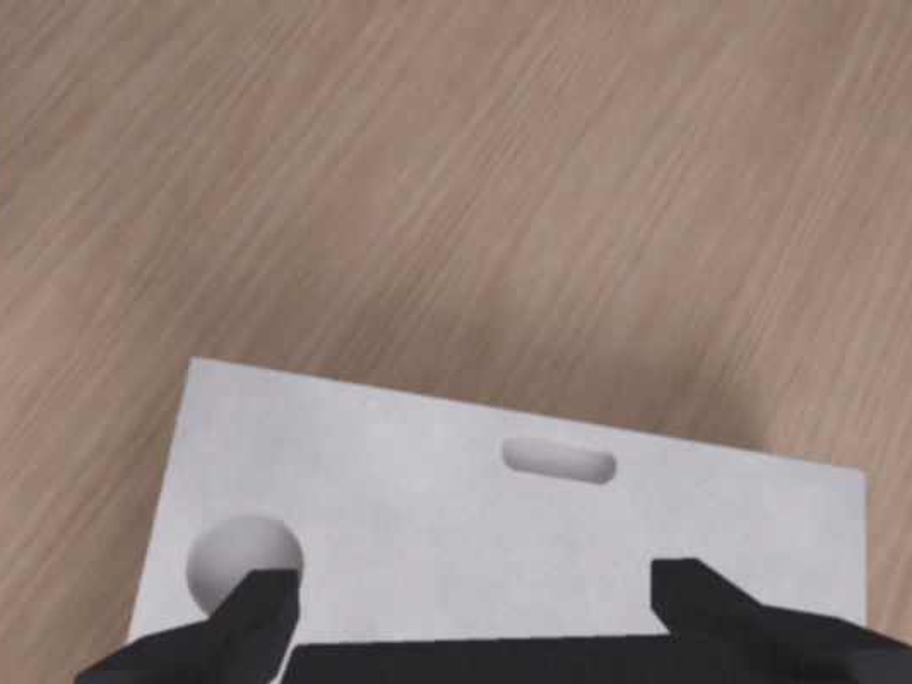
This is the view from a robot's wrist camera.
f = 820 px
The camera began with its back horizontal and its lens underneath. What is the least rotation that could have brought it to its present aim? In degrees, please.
22°
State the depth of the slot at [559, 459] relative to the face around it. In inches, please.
0.2 in
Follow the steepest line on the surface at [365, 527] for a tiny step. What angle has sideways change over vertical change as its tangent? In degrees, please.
90°
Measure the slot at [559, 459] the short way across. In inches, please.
0.4 in
